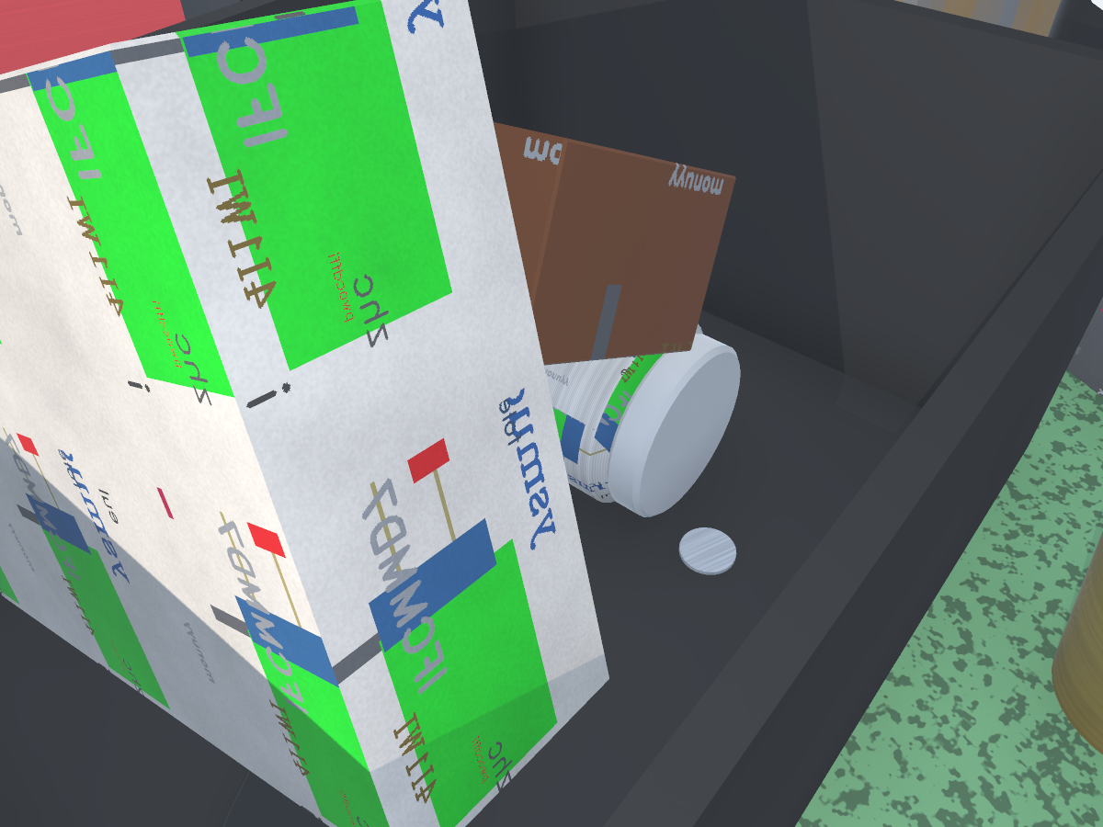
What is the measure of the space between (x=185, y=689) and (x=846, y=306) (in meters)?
0.326

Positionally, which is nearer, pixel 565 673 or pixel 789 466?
pixel 565 673

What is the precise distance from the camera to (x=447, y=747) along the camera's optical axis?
0.178 meters

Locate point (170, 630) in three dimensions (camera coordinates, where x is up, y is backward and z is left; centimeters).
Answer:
(-4.8, -20.4, 8.4)

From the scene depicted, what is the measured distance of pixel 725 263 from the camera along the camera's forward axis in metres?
0.459

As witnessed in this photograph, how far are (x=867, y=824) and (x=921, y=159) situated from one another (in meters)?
0.246

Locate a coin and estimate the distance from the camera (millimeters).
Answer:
(707, 550), 368 millimeters

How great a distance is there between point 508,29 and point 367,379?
0.359 m

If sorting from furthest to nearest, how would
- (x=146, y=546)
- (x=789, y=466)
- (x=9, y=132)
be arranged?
(x=789, y=466) > (x=146, y=546) > (x=9, y=132)

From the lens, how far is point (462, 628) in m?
0.177

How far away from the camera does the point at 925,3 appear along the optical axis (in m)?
1.636

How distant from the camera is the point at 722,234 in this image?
45.1 centimetres

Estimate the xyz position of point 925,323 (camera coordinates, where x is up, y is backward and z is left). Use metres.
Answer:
(0.039, -0.406, -0.163)

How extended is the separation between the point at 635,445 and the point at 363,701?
0.615ft

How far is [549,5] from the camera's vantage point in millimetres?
442

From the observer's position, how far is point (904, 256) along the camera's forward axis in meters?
0.395

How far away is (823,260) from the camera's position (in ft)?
1.384

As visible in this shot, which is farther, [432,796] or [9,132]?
[432,796]
